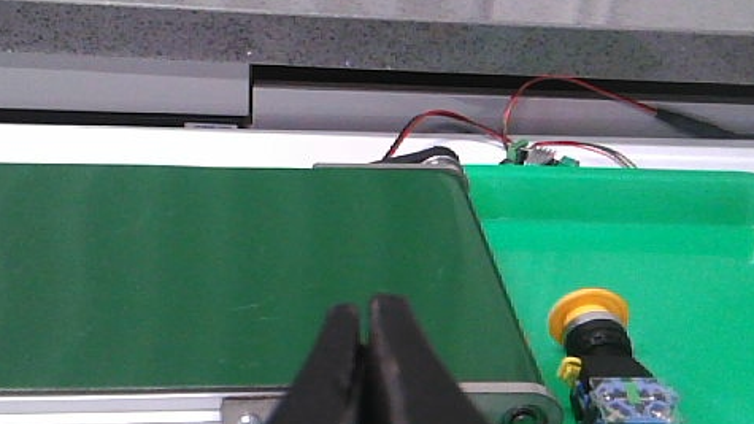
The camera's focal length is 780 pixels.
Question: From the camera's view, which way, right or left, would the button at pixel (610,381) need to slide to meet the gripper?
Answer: left

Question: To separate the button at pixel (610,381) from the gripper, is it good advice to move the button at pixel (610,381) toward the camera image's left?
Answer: no

